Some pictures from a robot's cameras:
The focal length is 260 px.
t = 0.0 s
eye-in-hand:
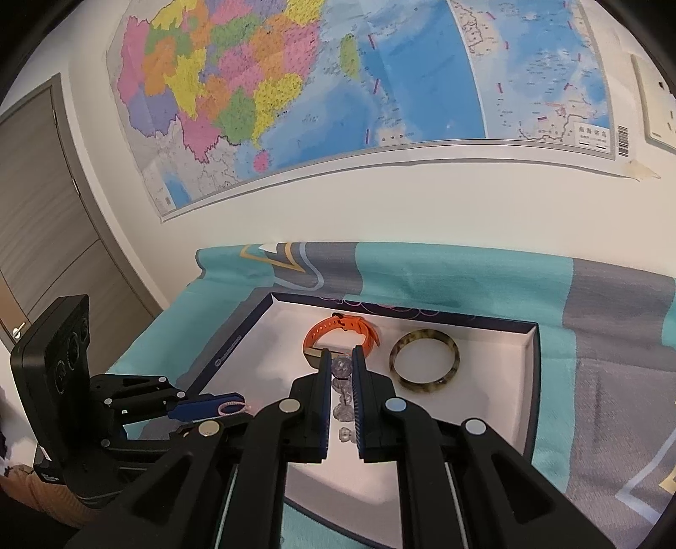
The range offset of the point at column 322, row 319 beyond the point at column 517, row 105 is 155 mm.
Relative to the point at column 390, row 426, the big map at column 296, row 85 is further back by 140 mm.
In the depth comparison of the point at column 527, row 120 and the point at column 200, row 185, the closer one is the point at column 527, row 120.
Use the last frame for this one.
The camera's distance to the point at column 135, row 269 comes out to 1082 mm.
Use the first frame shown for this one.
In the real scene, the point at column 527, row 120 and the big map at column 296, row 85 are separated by 232 mm, point to point.
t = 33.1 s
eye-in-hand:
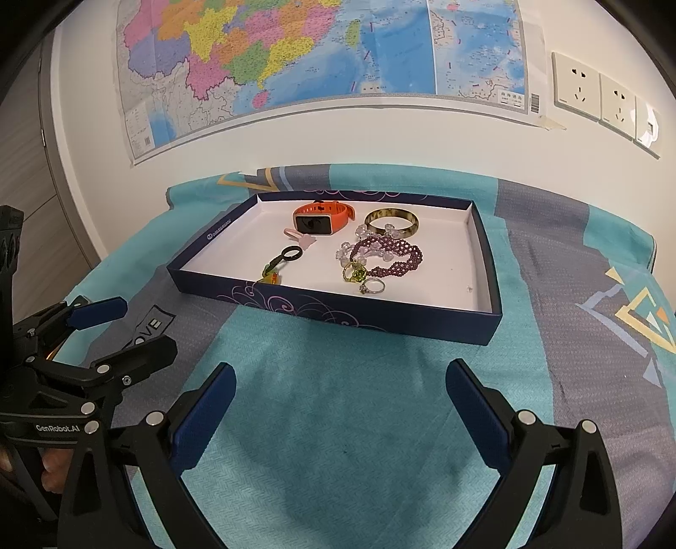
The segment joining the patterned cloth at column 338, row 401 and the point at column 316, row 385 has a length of 18 mm.
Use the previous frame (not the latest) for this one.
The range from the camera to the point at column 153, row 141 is 389 mm.
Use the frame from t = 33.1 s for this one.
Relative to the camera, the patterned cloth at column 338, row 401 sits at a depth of 144 mm.
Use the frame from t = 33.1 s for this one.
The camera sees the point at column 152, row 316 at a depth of 218 mm.
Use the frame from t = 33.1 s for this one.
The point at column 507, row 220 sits 264 mm from the camera.
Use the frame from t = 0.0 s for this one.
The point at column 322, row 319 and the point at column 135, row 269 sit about 1355 mm from each other.
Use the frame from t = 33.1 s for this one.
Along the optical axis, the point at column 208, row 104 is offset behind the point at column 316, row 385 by 200 mm.
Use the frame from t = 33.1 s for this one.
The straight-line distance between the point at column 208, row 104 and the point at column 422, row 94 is 388 mm.
